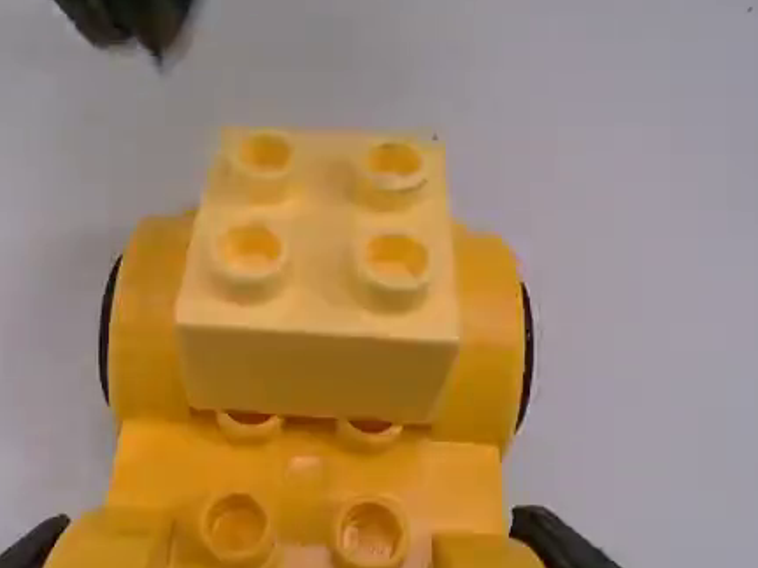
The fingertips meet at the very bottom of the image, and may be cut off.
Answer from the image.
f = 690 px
gripper-frame offset to the paler yellow brick? Measure in centimeters. Digits only. Positive means right and down and forward.
0.2, -4.0, 0.1
